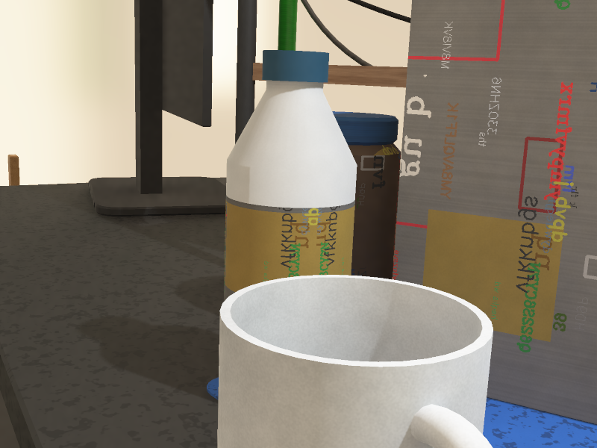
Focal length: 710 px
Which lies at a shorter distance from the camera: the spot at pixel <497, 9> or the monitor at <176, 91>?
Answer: The spot at pixel <497, 9>.
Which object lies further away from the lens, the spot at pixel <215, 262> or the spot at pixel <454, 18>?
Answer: My answer is the spot at pixel <215, 262>.
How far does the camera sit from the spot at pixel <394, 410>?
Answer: Close to 6.9 in.
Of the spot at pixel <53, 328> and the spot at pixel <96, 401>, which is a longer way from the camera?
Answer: The spot at pixel <53, 328> is more distant.
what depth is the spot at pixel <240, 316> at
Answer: 8.9 in.
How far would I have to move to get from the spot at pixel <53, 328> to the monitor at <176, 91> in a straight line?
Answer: Best guess: 14.3 in.
